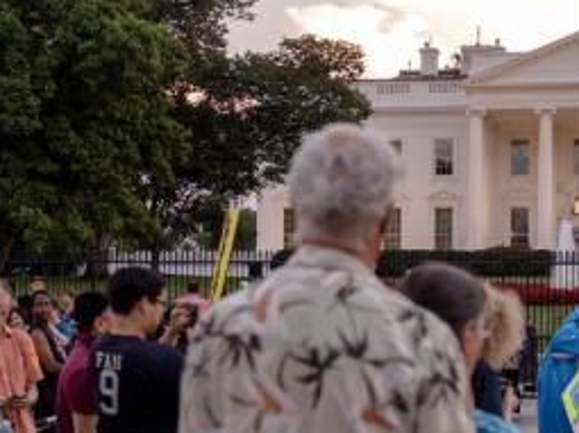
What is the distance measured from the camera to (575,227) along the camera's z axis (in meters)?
60.5

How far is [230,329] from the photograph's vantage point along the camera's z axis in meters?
2.58

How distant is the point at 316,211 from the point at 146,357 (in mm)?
2557

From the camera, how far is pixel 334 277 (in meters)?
2.52

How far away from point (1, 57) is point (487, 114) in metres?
34.1

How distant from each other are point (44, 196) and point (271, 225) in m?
33.8

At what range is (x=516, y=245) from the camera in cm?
6107

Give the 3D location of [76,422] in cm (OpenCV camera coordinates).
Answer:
(-100, 97, 587)

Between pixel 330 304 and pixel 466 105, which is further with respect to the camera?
pixel 466 105

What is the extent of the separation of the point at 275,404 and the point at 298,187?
468 millimetres

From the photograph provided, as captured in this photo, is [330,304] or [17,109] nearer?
[330,304]

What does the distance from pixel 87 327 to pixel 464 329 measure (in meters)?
4.20

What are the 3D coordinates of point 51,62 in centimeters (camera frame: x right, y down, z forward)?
(-581, -376, 3081)

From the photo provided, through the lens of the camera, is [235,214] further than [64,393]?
Yes

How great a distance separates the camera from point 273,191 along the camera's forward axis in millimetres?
62353

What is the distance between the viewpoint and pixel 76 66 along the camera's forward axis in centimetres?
3139

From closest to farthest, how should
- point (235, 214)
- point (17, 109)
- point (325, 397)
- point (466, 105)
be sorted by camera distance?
point (325, 397), point (235, 214), point (17, 109), point (466, 105)

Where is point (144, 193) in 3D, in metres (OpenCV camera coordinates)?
(-4.41, -0.68, 38.11)

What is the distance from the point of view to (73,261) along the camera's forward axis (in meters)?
19.1

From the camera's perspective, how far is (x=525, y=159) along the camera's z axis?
2480 inches

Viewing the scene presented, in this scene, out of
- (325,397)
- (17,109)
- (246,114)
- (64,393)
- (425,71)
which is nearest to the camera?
(325,397)

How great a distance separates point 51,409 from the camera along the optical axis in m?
11.5

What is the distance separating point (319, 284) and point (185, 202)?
43789mm
